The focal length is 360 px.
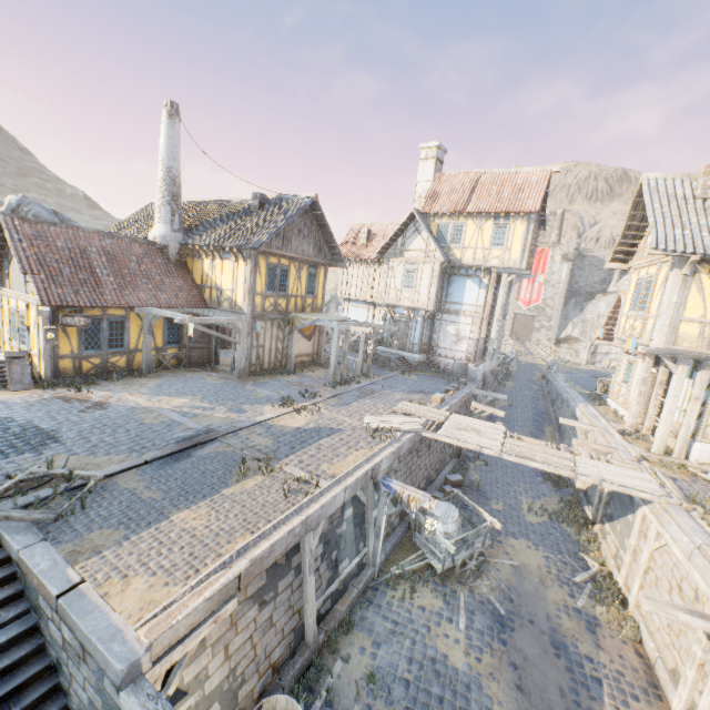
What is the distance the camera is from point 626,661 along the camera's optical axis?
857cm

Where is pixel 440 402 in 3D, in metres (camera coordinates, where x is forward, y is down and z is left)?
(16.12, 2.14, -3.91)

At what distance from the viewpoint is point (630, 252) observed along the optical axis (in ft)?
48.9

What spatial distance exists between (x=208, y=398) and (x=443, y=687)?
1091 centimetres

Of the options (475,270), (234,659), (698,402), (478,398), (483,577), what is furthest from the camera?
(475,270)

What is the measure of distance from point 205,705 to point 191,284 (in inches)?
629

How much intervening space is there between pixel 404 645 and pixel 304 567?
3.30 m

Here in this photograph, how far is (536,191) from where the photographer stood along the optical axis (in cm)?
2002

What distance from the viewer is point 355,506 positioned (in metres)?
9.45

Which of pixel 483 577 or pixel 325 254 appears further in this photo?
pixel 325 254

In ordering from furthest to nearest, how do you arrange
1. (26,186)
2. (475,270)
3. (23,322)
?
(26,186) → (475,270) → (23,322)

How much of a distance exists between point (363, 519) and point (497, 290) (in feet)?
62.3

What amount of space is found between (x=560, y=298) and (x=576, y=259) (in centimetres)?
685

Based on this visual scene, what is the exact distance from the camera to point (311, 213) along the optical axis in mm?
18062

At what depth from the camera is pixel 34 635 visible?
5.65 metres

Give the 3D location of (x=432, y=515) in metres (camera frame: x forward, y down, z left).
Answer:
(9.19, 4.15, -2.00)

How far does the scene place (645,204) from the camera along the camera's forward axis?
13.5m

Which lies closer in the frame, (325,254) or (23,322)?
(23,322)

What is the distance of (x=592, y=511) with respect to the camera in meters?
13.6

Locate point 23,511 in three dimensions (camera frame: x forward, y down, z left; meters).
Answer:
(6.25, 2.76, 5.83)

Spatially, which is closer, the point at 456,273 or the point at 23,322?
the point at 23,322

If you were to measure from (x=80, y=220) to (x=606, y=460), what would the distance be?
9804cm

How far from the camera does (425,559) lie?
11.1m
